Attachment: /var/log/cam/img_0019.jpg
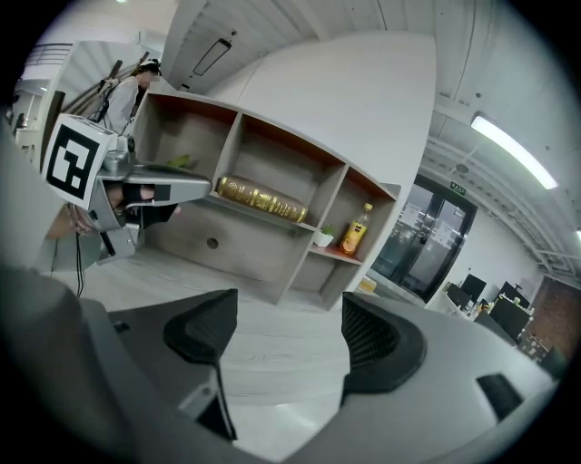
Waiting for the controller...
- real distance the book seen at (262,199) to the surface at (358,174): 30.9 centimetres
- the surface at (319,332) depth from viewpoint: 42.9 centimetres
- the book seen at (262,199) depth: 31.3 centimetres
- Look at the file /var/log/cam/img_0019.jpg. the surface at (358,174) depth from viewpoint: 39.5 centimetres
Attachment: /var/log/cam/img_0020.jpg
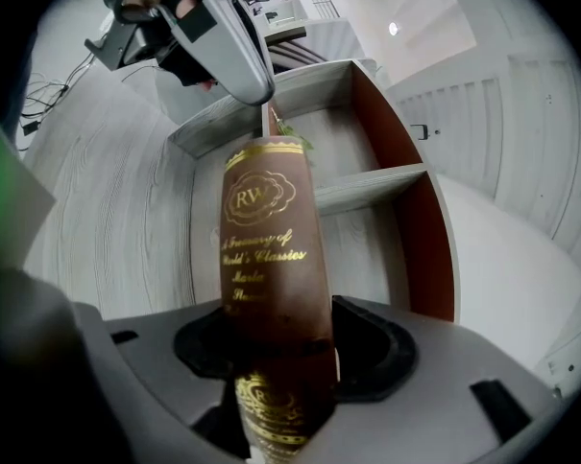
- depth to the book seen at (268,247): 8.0 centimetres
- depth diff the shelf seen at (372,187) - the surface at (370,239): -9.0 centimetres
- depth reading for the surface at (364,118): 26.5 centimetres
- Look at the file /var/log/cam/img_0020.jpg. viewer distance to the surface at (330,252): 28.2 centimetres
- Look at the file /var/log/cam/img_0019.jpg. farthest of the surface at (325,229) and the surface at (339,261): The surface at (339,261)
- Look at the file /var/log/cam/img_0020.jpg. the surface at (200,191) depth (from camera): 40.5 centimetres
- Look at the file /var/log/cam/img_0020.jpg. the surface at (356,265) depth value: 26.5 centimetres
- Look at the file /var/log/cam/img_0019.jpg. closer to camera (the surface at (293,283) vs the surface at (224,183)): The surface at (224,183)
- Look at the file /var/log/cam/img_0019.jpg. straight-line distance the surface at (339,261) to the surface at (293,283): 23.7 centimetres
